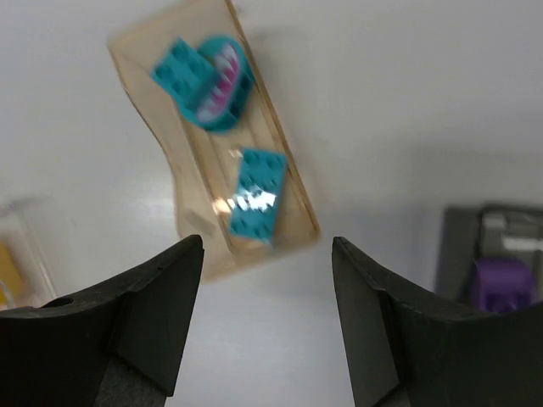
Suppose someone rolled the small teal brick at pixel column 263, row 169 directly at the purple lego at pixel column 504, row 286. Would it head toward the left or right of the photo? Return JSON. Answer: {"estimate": "right"}
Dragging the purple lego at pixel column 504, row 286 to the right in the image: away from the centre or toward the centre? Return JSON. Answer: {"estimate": "away from the centre"}
